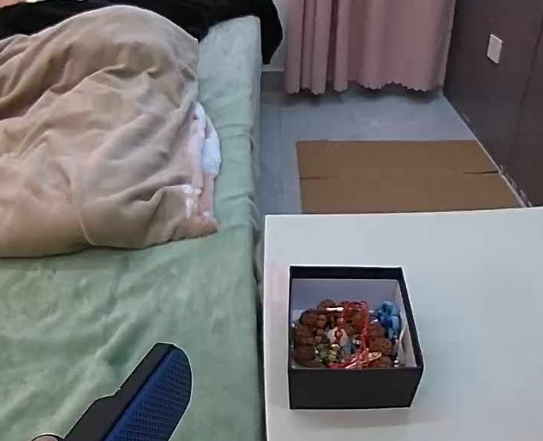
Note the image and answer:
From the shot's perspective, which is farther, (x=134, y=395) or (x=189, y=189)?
(x=189, y=189)

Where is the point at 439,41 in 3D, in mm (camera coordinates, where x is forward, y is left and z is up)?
(1734, -666, 743)

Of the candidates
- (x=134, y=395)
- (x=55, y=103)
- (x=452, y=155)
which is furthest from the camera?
(x=452, y=155)

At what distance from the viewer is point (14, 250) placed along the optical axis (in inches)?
19.98

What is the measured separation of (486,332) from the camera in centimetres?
41.5

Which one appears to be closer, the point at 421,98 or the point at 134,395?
the point at 134,395

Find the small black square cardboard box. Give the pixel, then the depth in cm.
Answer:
[354,340], 39.1 cm

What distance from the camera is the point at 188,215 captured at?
551 mm

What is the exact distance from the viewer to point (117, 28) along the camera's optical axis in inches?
30.33

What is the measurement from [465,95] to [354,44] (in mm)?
497

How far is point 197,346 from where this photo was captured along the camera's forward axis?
43.0cm

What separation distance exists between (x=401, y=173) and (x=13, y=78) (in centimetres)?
116.2

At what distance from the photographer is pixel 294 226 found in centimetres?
56.1

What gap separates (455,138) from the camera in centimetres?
164.5

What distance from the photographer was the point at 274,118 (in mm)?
1796

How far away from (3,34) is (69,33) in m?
0.18

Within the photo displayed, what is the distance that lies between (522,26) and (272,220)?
1175 mm

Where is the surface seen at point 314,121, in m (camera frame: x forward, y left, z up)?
(1.773, -0.159, 0.380)

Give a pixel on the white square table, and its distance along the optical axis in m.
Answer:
(533, 328), 0.410 m
